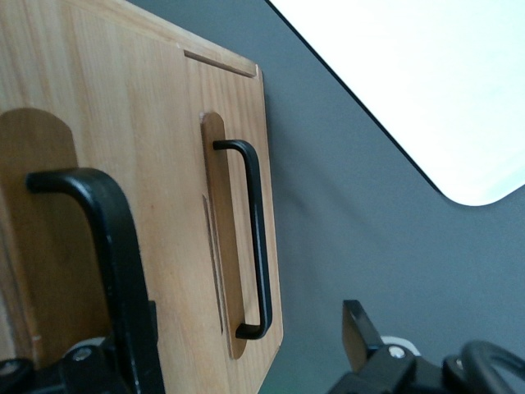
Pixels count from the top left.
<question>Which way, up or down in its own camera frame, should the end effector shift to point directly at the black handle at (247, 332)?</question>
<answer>down</answer>
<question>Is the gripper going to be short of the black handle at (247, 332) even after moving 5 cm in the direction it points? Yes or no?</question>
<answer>yes</answer>
